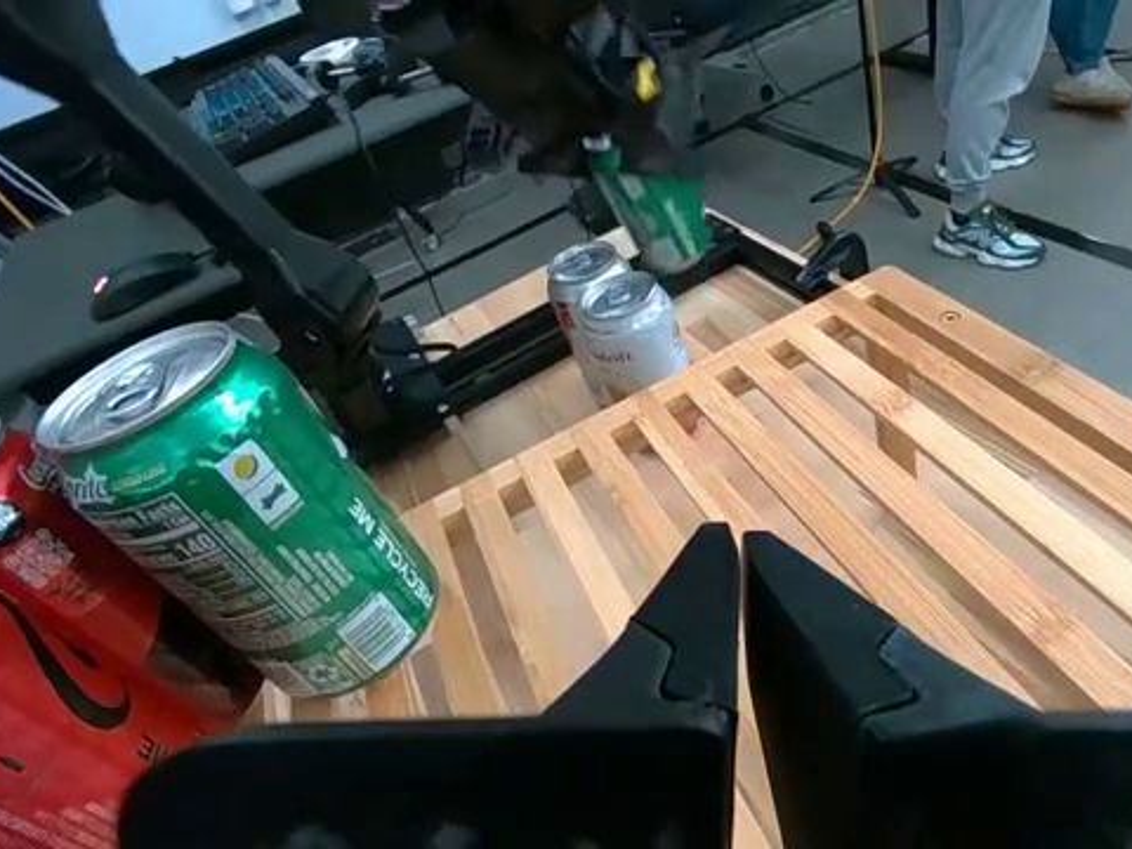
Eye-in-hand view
Let me know the length of the green can located at [208, 472].
A. 2.7 cm
B. 5.9 cm
C. 1.3 cm
D. 12.7 cm
D.
